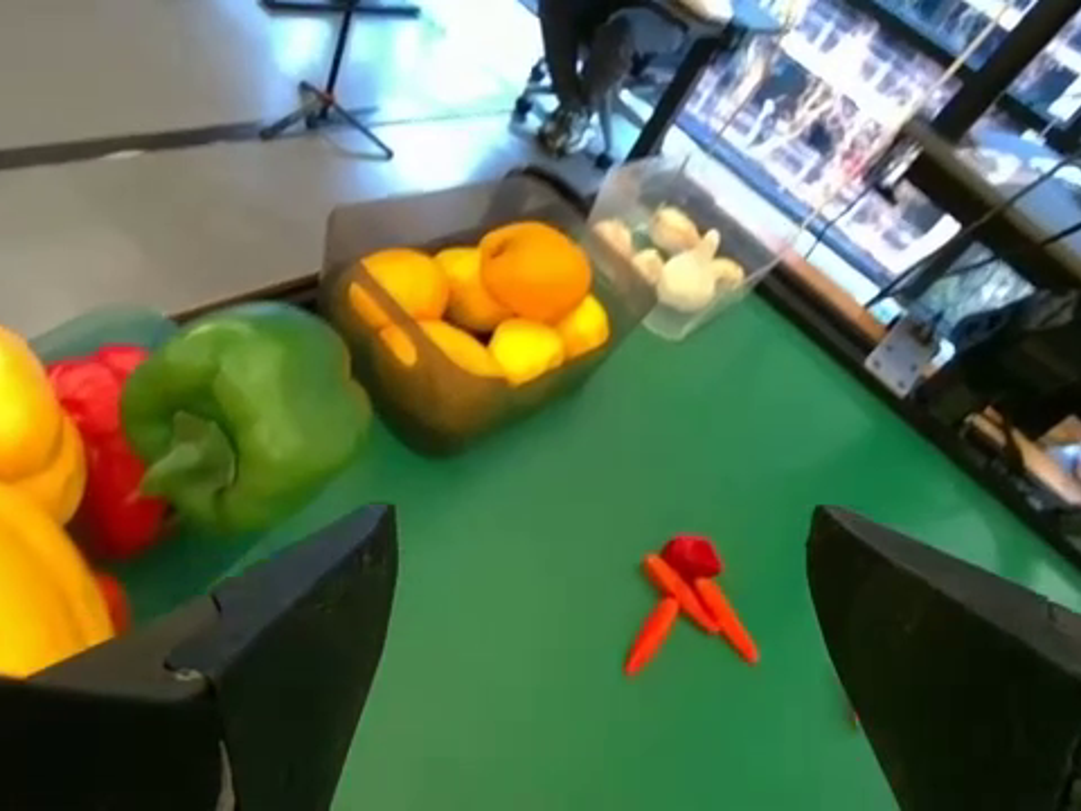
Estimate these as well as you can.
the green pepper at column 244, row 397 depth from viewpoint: 23 cm
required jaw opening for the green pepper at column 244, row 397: 8 cm
